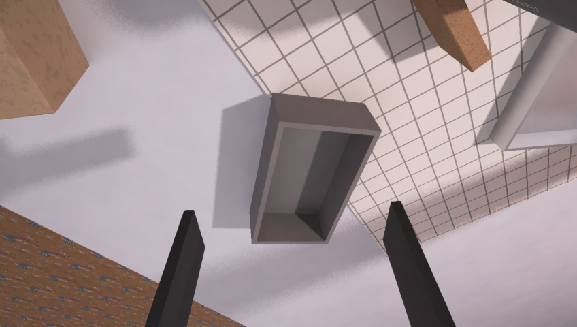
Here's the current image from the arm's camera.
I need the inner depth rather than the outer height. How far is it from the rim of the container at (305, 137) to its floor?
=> 34 mm.
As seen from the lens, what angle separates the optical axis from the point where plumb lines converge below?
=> 42°.
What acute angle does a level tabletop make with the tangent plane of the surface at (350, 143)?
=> 89°.
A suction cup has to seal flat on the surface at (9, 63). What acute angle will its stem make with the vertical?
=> 0°.
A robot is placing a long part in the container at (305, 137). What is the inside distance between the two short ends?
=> 127 mm.
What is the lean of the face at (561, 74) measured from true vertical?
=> 90°.
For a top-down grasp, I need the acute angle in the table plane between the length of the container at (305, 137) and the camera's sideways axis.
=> 78°.
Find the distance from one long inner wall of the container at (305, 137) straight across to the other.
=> 66 mm.
